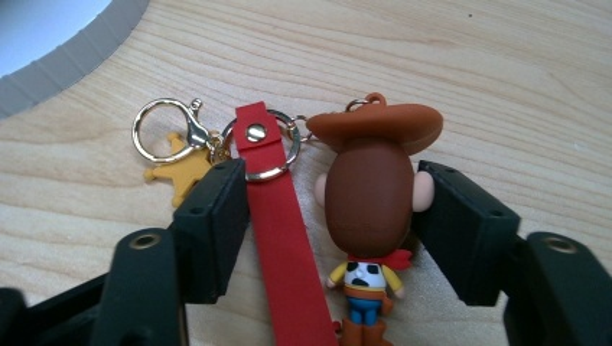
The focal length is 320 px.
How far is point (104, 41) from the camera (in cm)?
13.0
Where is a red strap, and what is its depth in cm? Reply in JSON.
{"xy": [302, 325], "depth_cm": 8.8}
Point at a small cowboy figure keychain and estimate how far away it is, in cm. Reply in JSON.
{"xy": [370, 191], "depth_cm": 8.6}
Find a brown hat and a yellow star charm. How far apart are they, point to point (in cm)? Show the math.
Brown hat: pixel (406, 123), depth ≈ 8.4 cm
Yellow star charm: pixel (185, 170), depth ≈ 11.0 cm
Offset in the image plane ≈ 7.0 cm
Depth offset = 11.0 - 8.4 = 2.6 cm
Straight-line distance = √(offset in the image plane² + depth offset²) = √(7.0² + 2.6²) = 7.5 cm
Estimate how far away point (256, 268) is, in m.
0.10
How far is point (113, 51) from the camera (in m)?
0.14
